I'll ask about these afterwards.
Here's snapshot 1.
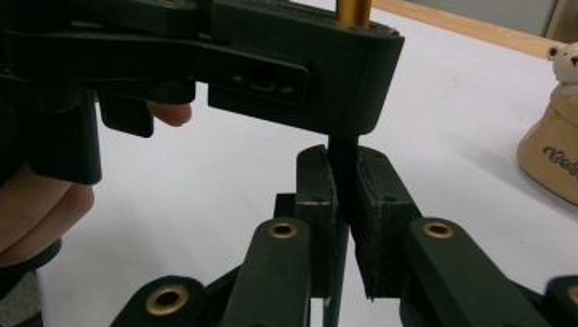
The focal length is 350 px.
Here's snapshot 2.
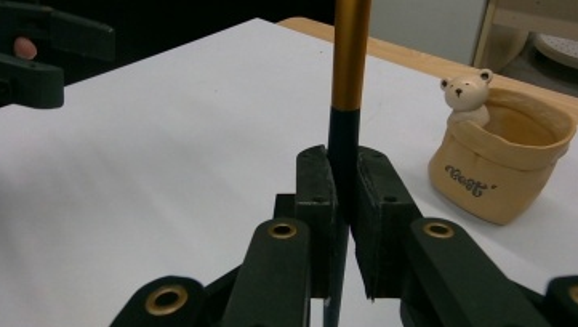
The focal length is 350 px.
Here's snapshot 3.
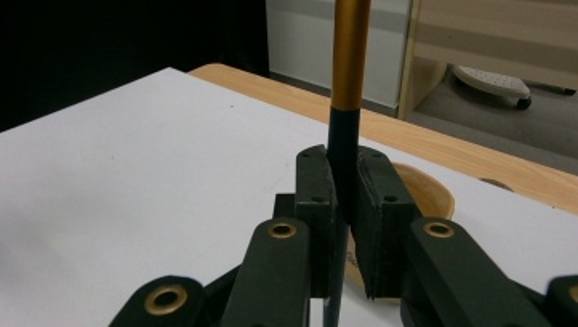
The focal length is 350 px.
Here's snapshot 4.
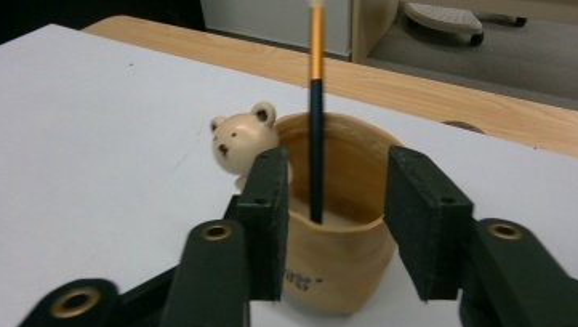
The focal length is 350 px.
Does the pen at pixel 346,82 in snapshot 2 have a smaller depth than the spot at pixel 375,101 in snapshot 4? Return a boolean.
True
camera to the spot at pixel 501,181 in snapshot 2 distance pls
22.7 centimeters
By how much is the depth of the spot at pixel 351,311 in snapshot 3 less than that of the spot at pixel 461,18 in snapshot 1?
26.0 centimeters
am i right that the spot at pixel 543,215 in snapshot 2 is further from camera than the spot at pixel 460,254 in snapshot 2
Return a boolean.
True
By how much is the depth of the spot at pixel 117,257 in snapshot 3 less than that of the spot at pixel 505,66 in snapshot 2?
135.8 centimeters
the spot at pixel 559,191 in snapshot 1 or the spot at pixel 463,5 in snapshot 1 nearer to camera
The spot at pixel 559,191 in snapshot 1
